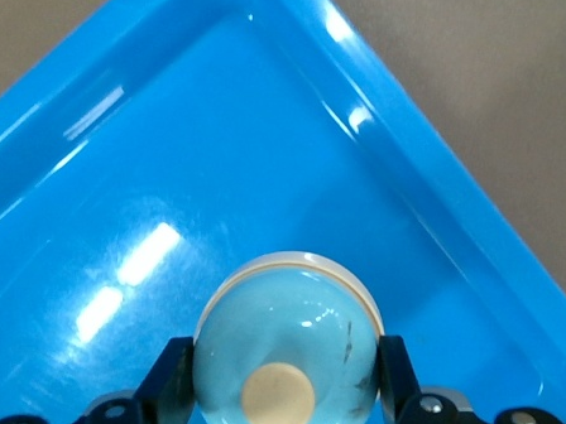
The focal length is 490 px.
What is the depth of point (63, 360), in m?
0.224
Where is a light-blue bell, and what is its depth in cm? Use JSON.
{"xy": [286, 362], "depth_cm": 13.0}
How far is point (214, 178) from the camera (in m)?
0.215
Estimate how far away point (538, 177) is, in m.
0.211
